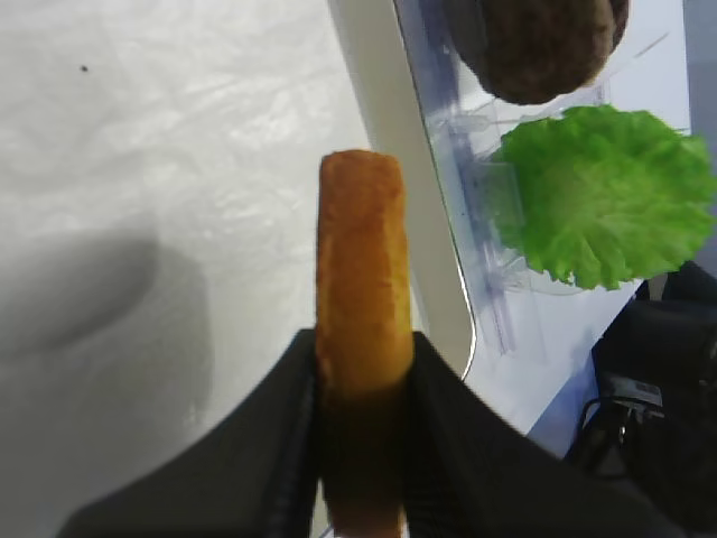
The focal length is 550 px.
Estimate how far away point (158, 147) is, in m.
0.194
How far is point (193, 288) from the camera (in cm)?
20.8
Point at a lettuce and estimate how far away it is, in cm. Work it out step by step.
Position in the image: (618, 189)
Edges: (602, 107), (609, 288)
Size in pixels = √((609 − 602)² + (288 − 107)²) = 181 px
True size ≈ 10.2 cm
Depth = focal length × true size / size in pixels = 550 × 10.2 / 181 = 31.0 cm
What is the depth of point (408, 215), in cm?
27.8
